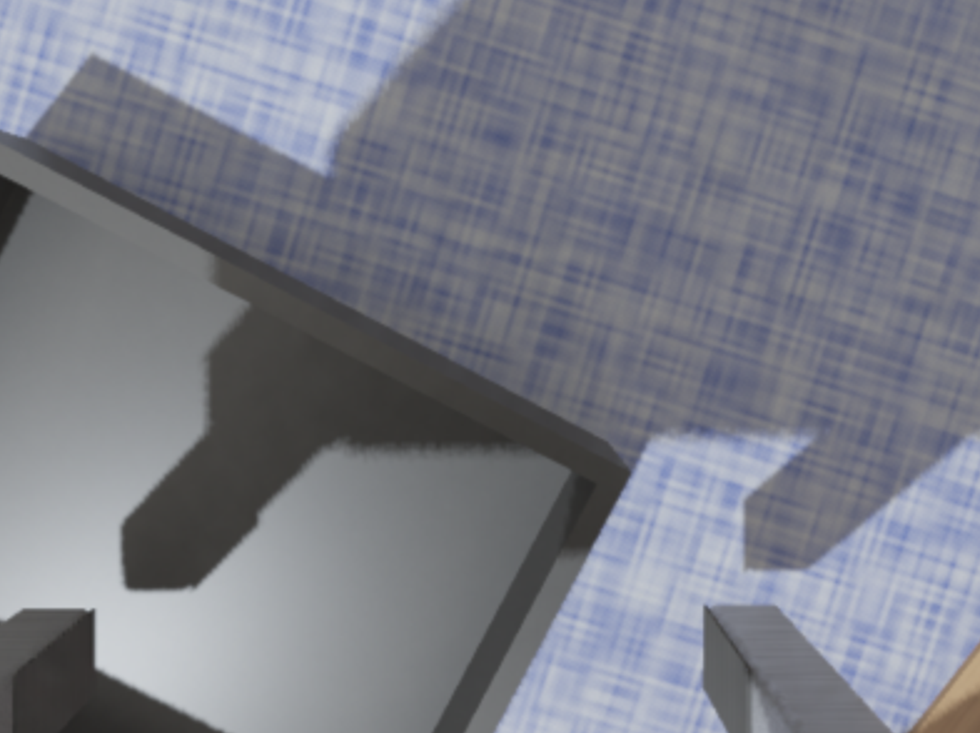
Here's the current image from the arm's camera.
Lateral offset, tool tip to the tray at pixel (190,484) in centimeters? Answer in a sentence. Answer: The sideways correction needed to align the end effector with the tray is 4.4cm to the left.
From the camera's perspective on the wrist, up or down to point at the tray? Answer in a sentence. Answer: To point straight at the tray, the robot's hand shifts in its camera picture up.
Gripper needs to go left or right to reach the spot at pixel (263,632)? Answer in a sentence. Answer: The side of the gripper that the spot at pixel (263,632) is on is the left.
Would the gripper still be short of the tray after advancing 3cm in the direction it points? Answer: no
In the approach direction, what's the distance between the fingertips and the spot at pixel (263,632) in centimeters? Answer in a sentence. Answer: Looking down the gripper's axis, the fingertips are behind the spot at pixel (263,632) by 1.8cm.
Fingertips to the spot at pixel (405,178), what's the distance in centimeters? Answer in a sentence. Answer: The separation between the fingertips and the spot at pixel (405,178) measures 8.9cm.
